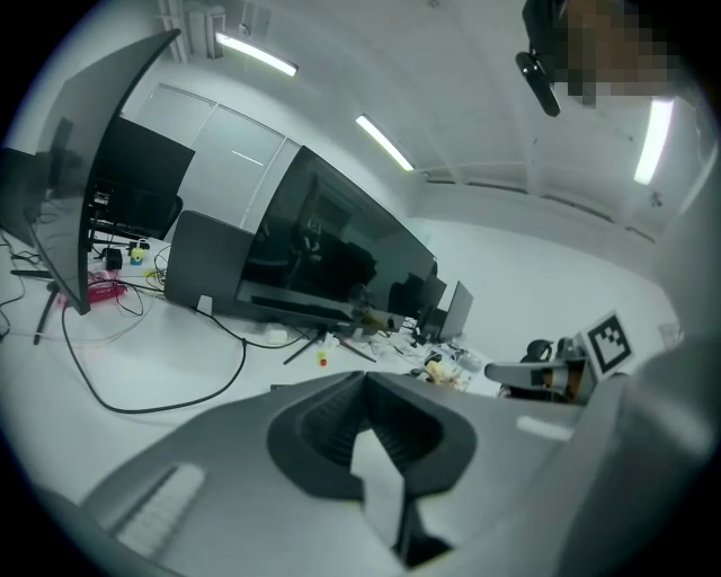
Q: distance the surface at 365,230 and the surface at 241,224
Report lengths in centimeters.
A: 262.0
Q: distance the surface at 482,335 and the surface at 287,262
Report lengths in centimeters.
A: 280.5
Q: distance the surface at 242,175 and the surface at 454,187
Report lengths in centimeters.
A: 403.3
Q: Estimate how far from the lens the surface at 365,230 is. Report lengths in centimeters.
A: 44.7
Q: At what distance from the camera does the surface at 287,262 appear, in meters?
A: 0.363
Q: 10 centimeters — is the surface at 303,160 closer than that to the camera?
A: No
